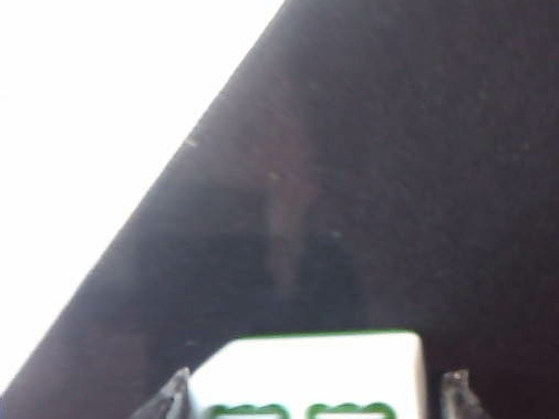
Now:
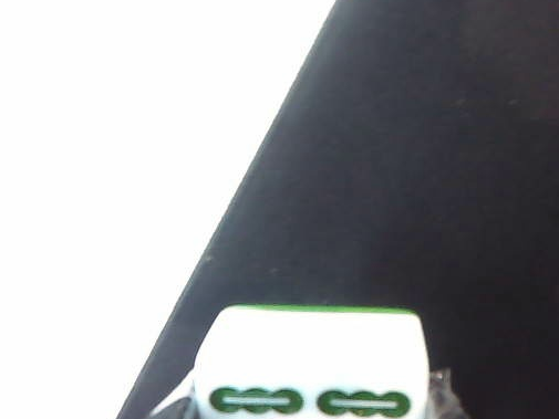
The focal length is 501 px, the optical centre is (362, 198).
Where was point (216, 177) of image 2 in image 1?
[227, 42]
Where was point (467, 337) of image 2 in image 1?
[523, 331]
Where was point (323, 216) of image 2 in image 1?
[358, 119]
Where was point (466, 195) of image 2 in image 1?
out of view
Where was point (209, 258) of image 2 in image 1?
[197, 149]
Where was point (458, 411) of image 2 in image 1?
on the gripper
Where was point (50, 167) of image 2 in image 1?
out of view
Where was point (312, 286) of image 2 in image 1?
[322, 214]
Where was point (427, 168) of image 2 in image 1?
[521, 76]
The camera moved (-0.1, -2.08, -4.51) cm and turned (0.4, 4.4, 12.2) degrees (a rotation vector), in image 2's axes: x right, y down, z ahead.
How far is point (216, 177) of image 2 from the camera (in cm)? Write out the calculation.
Same point in image 1: (227, 42)
Lens distortion: small
Corrected for the turn = (227, 42) rotated by (-0.4, -4.4, -12.2) degrees = (155, 79)
Disparity in y = 79 - 177 = -98 px
Pixels from centre = 79 - 198 = -119 px
Depth = (focal length * move down - pixels from centre * move ahead) / disparity = (501 * (-2.08) - (-119) * (-4.51)) / (-98) = (-1042.08 - 536.69) / (-98) = -1578.77 / (-98) = 16.1 cm
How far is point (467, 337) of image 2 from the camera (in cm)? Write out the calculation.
Same point in image 1: (523, 331)
Lens distortion: small
Corrected for the turn = (523, 331) rotated by (-0.4, -4.4, -12.2) degrees = (506, 299)
Disparity in x = 506 - 467 = 39 px
Pixels from centre = 506 - 362 = 144 px
Depth = (focal length * move right - pixels from centre * move ahead) / disparity = (501 * (-0.1) - 144 * (-4.51)) / 39 = (-50.1 - (-649.44)) / 39 = 599.34 / 39 = 15.4 cm
